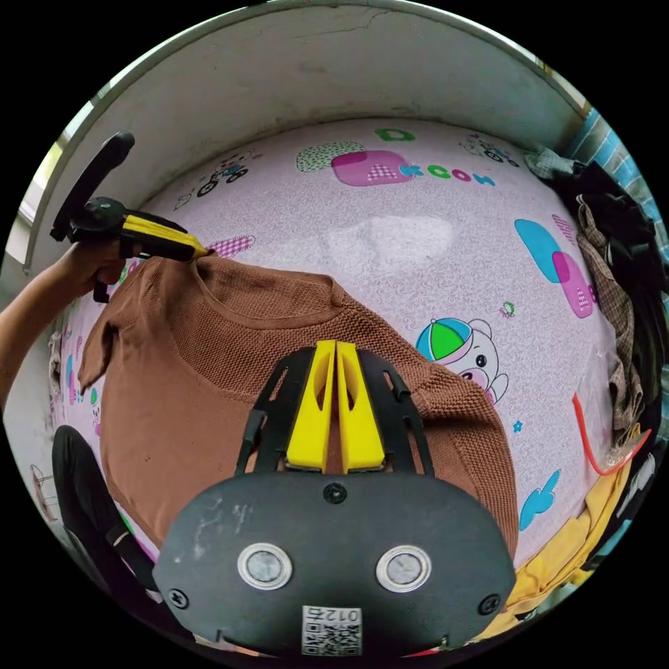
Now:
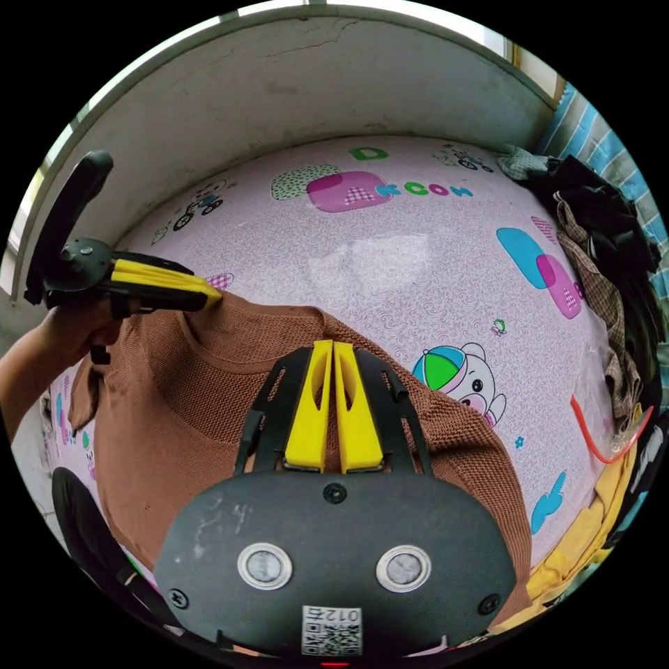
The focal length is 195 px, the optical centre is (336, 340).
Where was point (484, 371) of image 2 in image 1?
[489, 349]
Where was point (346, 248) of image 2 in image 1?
[365, 219]
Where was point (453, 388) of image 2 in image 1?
[456, 359]
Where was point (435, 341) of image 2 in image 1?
[443, 312]
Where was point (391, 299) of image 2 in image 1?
[405, 269]
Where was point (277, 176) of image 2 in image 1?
[302, 150]
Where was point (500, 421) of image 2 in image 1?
[500, 401]
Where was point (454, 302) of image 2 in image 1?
[465, 279]
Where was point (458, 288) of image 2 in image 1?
[470, 267]
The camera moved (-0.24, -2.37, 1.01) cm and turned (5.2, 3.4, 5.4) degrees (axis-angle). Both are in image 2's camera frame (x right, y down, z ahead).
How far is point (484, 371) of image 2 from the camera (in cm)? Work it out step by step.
Same point in image 1: (489, 349)
Lens distortion: too large to triangulate
Estimated depth ≈ 17.9 cm
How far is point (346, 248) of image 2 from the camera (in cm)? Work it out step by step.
Same point in image 1: (365, 219)
Lens distortion: too large to triangulate
Estimated depth ≈ 23.8 cm
